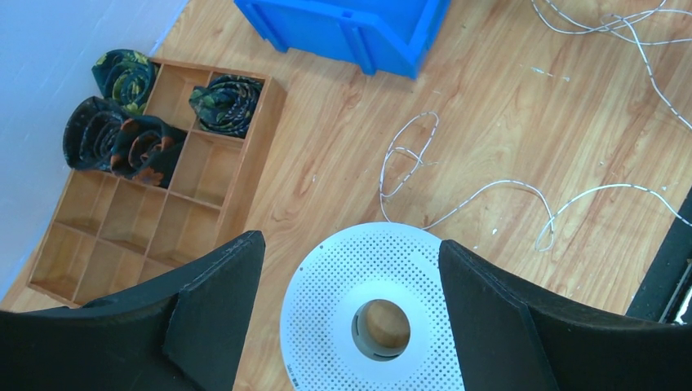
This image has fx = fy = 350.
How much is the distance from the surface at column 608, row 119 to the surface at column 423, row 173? My estimate is 20.1 cm.
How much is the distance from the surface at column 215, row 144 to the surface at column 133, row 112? My estimate is 11.4 cm.
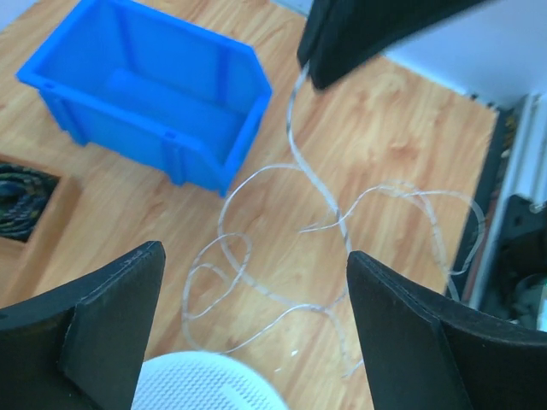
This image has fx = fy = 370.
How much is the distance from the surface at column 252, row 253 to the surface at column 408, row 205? My estimate is 22.7 cm.
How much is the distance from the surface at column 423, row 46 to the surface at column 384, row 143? My estimate is 25.0 cm.
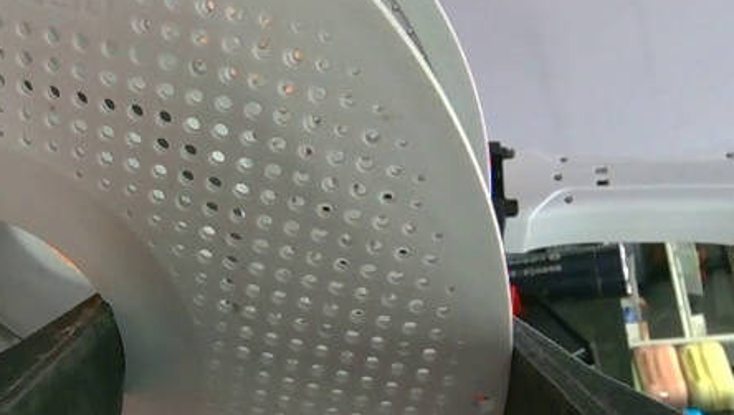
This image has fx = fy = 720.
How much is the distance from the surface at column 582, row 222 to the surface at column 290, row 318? My estimate is 41.3 cm.
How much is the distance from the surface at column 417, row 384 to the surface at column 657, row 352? My estimate is 445.2 cm.
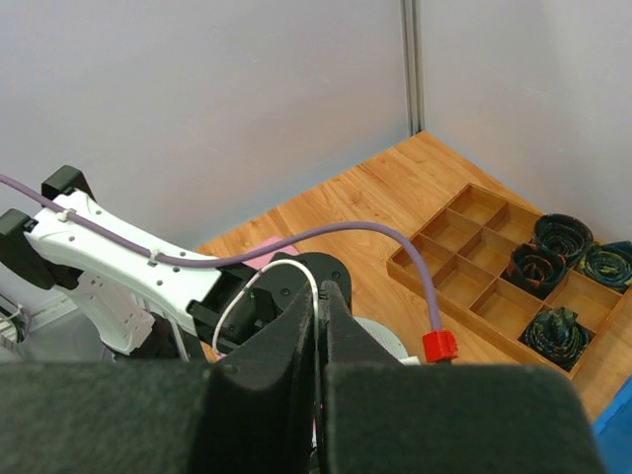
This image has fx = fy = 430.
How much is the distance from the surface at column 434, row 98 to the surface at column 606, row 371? My estimate is 67.5 cm.
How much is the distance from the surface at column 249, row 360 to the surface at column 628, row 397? My estimate is 58.0 cm.
